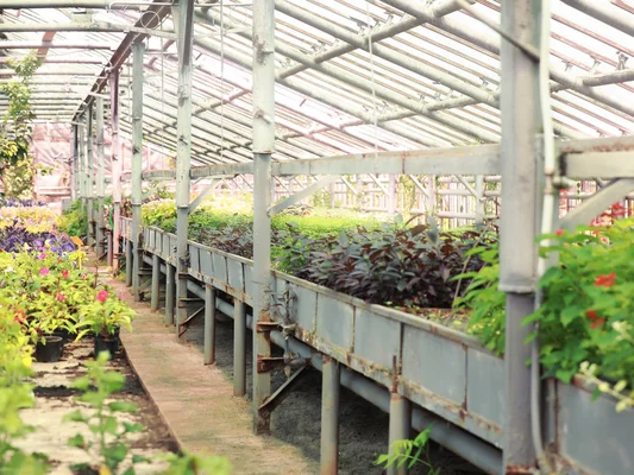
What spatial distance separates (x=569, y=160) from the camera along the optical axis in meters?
3.01

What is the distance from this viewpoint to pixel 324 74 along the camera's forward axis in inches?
468

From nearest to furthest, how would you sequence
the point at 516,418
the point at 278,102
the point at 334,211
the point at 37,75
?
the point at 516,418
the point at 334,211
the point at 278,102
the point at 37,75

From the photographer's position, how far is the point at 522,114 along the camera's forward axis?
3.10 meters

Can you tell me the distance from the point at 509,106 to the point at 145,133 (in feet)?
83.6

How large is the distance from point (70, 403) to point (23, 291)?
2171 mm

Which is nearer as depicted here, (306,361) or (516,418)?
(516,418)

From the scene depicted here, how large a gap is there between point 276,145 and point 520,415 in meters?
15.9

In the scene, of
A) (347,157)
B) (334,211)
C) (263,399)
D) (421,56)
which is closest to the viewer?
(347,157)

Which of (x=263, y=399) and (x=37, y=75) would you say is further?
(x=37, y=75)

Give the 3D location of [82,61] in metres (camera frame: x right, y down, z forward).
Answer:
(-3.76, -2.83, 15.98)

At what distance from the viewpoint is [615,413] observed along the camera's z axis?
255 centimetres

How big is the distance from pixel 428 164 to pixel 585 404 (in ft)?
4.84

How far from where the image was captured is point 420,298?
4.56 meters

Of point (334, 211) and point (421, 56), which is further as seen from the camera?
point (334, 211)

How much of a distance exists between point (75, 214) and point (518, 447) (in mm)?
21741

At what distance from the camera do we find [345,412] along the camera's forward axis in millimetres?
6733

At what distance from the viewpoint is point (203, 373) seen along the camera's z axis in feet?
26.7

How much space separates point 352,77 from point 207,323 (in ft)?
14.0

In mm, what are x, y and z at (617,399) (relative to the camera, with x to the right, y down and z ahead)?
(762, 411, 2537)

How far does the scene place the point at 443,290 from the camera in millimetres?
4627

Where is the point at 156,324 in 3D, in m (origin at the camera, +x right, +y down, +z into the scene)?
(-1.73, 0.94, 10.75)

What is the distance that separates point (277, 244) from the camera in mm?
7294
